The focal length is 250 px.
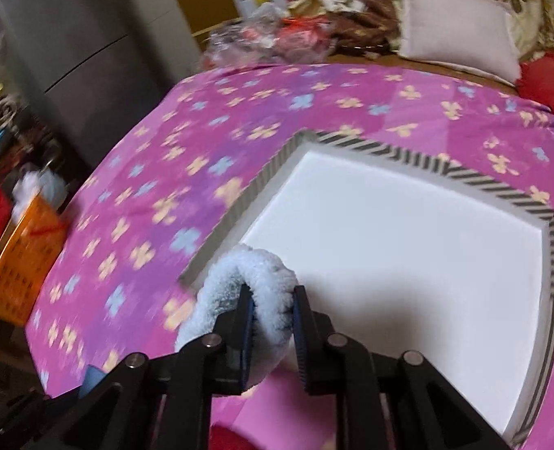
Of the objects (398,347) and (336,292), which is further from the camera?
(336,292)

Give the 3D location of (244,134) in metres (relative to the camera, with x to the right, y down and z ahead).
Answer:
(-0.053, -0.151, 0.393)

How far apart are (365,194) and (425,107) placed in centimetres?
22.6

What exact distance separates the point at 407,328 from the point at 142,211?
1.232 feet

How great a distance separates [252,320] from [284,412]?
0.118 meters

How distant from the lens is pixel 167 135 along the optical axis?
19.08 inches

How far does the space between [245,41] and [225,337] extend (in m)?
0.886

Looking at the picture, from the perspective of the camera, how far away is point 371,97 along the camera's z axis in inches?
14.69

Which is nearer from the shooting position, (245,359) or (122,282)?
(245,359)

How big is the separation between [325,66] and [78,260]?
667 mm

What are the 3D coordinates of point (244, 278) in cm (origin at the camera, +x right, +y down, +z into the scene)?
(-1.4, 2.4, 10.9)

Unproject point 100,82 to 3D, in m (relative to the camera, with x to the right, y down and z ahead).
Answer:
(-0.829, -0.685, 0.815)

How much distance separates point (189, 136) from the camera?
0.448m

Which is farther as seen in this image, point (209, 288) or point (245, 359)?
point (209, 288)

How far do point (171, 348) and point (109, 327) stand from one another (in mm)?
107

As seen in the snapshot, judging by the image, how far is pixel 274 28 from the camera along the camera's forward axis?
647 mm

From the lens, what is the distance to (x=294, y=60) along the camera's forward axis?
599mm

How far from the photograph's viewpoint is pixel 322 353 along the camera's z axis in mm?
72

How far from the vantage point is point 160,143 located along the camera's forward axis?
0.476 metres

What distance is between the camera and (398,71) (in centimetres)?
42.1

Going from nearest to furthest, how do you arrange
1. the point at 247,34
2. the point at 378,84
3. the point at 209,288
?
1. the point at 209,288
2. the point at 378,84
3. the point at 247,34

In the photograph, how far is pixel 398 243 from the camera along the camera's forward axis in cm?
21.0

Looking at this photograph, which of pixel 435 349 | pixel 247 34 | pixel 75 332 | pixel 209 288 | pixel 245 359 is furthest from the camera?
pixel 247 34
